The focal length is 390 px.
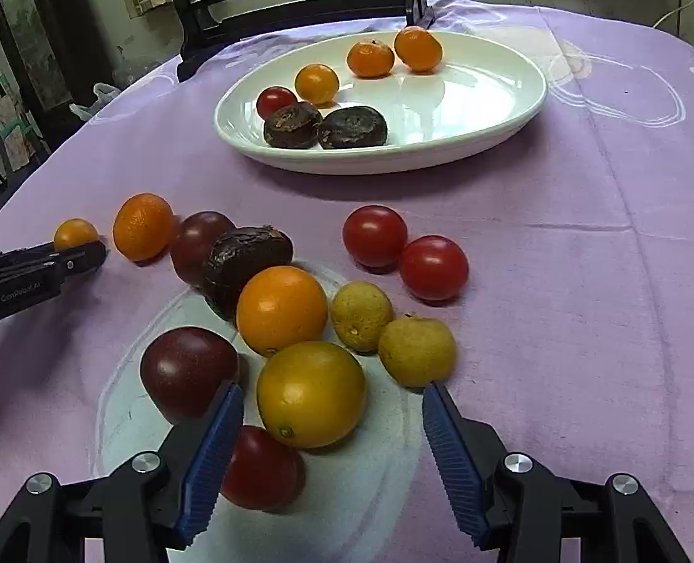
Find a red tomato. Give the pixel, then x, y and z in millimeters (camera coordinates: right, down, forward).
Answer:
[262,468], at (-27, 60, 112)

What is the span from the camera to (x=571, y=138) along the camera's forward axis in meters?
0.22

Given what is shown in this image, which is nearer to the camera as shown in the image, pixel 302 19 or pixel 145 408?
pixel 145 408

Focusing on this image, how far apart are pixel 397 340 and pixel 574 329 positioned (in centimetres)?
8.0

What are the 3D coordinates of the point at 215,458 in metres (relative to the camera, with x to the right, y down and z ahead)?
(-0.031, 0.042, 0.082)

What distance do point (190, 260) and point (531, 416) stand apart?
16.5 centimetres

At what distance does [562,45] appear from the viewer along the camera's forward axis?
1.029ft

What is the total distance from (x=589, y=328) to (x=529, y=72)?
21.0 cm

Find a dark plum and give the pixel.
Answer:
[188, 371]

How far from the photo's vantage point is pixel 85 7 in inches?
38.83

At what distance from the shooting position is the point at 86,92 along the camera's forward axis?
1150 mm

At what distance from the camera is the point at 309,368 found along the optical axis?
12.0cm

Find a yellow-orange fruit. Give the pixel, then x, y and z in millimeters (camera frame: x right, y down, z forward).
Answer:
(312,392), at (-11, 34, 115)

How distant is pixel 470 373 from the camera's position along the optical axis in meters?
0.14

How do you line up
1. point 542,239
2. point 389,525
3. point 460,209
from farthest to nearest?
point 460,209 → point 542,239 → point 389,525

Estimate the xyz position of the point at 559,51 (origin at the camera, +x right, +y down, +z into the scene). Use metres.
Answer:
(0.222, -0.239, 0.304)

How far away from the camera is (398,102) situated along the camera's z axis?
0.916 feet

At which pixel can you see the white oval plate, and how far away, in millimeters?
(456, 101), 267 millimeters

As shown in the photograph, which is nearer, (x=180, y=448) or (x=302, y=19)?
(x=180, y=448)

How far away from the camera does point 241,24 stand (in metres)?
0.47

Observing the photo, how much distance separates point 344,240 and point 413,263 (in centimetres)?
3.8
